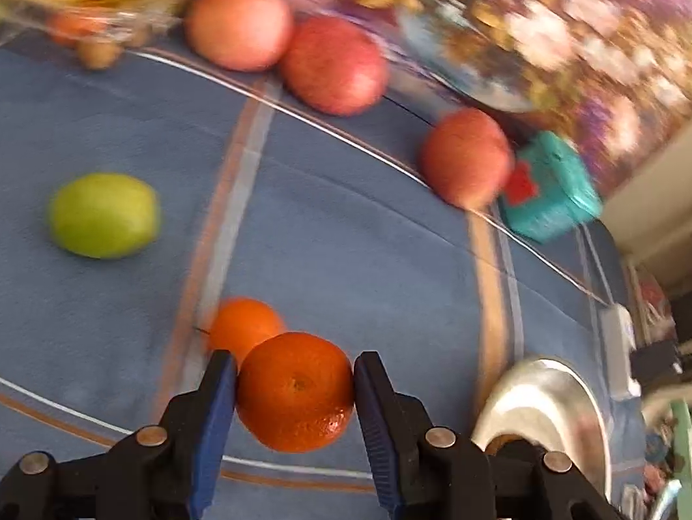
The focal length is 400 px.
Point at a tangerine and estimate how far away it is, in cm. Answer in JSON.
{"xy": [245, 321], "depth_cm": 17.2}
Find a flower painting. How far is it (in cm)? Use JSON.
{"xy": [542, 36], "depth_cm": 26.7}
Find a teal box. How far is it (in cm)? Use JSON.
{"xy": [549, 195], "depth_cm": 30.8}
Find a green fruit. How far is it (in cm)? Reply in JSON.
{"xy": [100, 216], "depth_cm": 16.0}
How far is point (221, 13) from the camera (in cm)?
23.1
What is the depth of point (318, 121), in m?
0.284
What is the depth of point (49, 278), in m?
0.165
